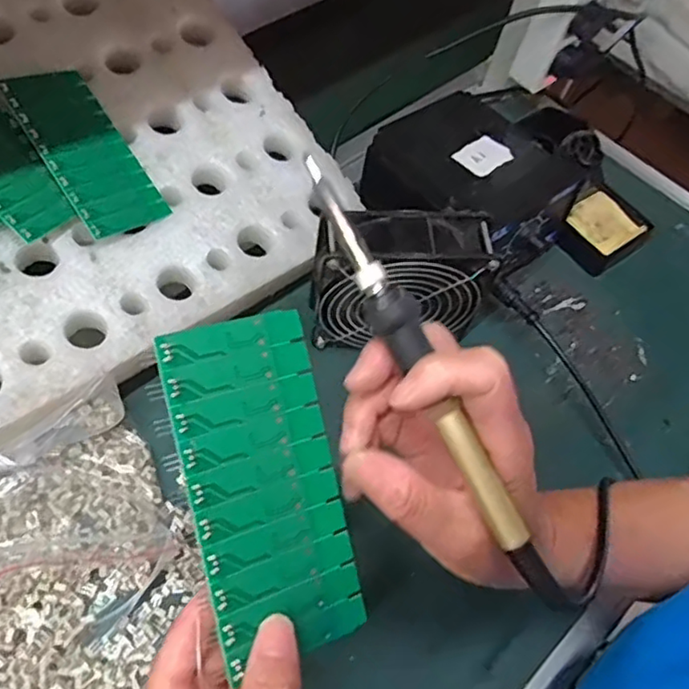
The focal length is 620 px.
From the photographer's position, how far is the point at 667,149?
0.79 m

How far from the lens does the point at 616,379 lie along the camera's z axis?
1.678ft

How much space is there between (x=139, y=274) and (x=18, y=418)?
0.12 metres

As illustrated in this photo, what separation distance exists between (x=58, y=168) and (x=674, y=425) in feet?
1.63

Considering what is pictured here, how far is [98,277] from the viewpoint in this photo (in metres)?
0.41

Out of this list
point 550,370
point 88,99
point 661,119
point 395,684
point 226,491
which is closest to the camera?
point 226,491

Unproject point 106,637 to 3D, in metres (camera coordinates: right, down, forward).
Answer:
(-0.143, 0.174, 0.371)

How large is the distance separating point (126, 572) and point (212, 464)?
0.635ft

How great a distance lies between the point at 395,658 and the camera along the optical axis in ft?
1.28

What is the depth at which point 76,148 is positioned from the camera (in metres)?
0.43

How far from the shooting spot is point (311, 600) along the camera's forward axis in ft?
0.86

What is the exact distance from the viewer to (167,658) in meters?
0.24

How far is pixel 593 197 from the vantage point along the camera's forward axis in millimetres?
572

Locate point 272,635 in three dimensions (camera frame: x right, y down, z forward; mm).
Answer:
(-29, 114, 246)

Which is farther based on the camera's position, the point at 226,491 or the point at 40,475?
the point at 40,475

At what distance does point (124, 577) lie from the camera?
1.273ft

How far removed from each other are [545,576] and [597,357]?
302 millimetres

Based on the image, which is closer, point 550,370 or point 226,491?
point 226,491

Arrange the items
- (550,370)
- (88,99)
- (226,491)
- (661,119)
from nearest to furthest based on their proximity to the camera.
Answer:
(226,491) < (88,99) < (550,370) < (661,119)

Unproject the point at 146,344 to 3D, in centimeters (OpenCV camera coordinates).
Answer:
(-13.2, 0.0, 40.4)

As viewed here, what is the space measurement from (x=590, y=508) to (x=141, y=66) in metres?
0.45

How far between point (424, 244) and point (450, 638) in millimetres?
249

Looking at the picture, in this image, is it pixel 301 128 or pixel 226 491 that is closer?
pixel 226 491
